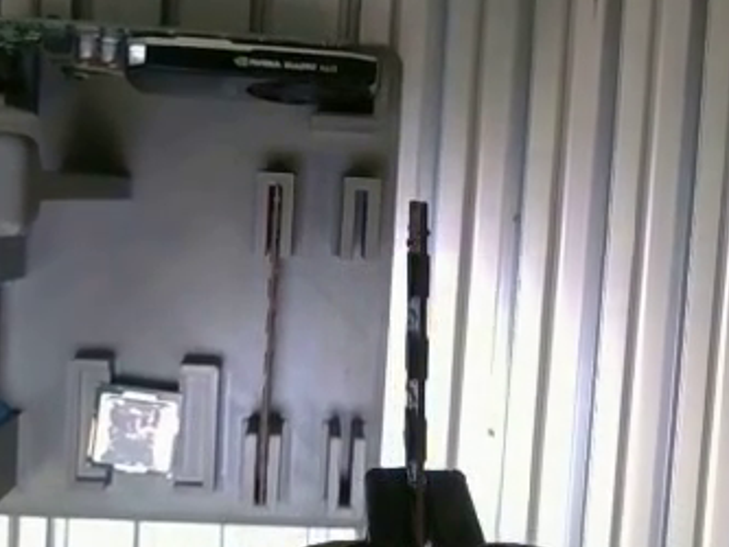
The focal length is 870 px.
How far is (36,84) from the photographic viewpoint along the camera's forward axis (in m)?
0.362

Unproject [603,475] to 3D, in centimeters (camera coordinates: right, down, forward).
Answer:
(11.2, 9.5, 41.1)

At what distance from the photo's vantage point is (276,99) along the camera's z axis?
13.49 inches

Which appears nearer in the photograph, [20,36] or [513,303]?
[20,36]

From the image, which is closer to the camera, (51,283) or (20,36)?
(20,36)

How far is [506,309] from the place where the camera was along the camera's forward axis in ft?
1.306

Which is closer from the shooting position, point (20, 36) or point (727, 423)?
point (20, 36)

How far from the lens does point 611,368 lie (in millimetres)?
405

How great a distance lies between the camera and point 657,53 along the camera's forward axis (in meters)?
0.390

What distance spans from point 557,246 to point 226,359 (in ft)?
0.518

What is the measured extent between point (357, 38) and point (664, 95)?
0.142 meters

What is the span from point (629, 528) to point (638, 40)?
228 millimetres

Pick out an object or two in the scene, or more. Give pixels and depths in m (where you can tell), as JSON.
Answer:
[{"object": "tray", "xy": [182, 265], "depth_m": 0.379}, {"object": "ram", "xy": [414, 331]}]

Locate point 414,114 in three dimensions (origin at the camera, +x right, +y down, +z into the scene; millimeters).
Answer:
(22, -71, 384)

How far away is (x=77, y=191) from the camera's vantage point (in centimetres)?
29.4

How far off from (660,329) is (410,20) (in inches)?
7.20

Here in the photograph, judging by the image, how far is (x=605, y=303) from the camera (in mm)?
401

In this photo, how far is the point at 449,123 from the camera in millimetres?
386
